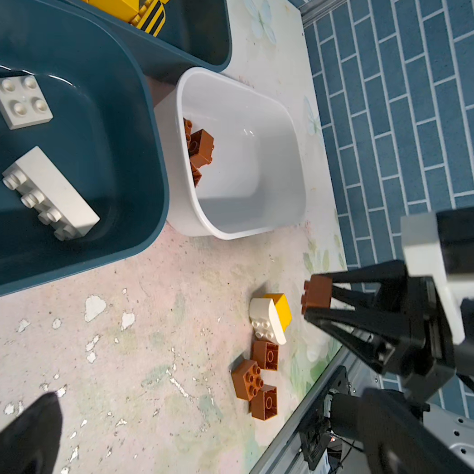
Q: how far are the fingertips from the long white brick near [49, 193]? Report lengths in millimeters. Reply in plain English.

Right now, the long white brick near [49, 193] is 178 mm from the gripper tips.

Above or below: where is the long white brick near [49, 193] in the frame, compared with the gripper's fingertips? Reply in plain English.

In the frame, the long white brick near [49, 193] is above the gripper's fingertips.

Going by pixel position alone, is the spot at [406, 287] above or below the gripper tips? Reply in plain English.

The spot at [406, 287] appears above the gripper tips in the frame.

